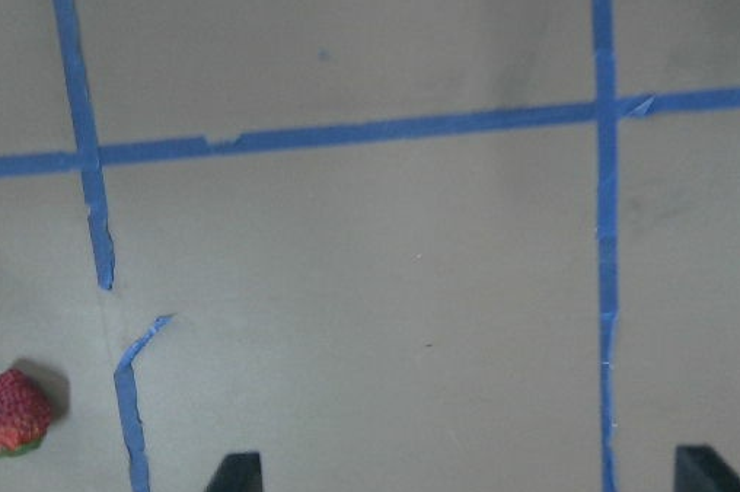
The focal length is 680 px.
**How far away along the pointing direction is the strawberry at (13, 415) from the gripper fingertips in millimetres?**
140

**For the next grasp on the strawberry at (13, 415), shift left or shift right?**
left

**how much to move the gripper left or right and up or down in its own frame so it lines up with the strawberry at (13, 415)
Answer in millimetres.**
left 195; down 46

